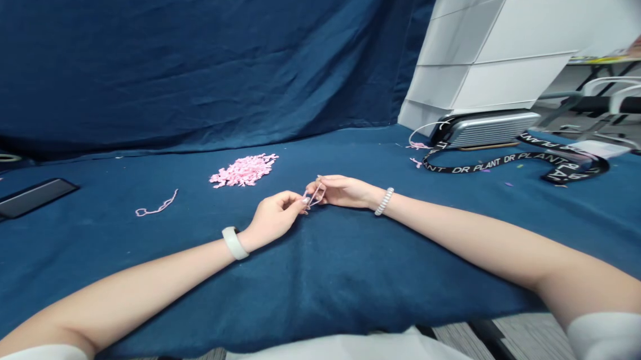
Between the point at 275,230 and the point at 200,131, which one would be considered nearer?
the point at 275,230

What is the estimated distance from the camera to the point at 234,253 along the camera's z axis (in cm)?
23.7

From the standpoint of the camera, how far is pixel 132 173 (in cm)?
46.9

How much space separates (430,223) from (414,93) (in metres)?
0.594

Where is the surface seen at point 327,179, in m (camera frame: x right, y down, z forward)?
(0.010, -0.001, 0.304)

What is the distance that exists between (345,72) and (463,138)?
41.2 cm

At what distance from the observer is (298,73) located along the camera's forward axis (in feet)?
1.639

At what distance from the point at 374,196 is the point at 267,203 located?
0.176 metres

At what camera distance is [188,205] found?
0.368 m

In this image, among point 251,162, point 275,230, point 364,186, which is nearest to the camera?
point 275,230

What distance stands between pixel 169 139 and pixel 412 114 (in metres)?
0.930

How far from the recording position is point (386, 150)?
0.554m

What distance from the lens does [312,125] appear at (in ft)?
2.061

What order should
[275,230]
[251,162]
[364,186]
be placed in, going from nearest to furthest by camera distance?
[275,230], [364,186], [251,162]

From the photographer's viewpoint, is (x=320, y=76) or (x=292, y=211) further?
(x=320, y=76)

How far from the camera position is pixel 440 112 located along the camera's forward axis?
0.536 meters

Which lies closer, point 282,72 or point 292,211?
point 292,211

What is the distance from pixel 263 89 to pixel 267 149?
0.818 feet

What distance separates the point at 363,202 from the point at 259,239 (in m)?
0.186

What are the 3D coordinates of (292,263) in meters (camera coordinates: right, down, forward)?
(-0.041, 0.157, 0.260)

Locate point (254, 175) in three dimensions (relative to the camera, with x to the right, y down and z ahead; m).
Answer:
(-0.171, -0.014, 0.440)

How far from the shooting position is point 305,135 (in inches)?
25.94

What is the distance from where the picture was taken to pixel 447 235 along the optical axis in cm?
26.4
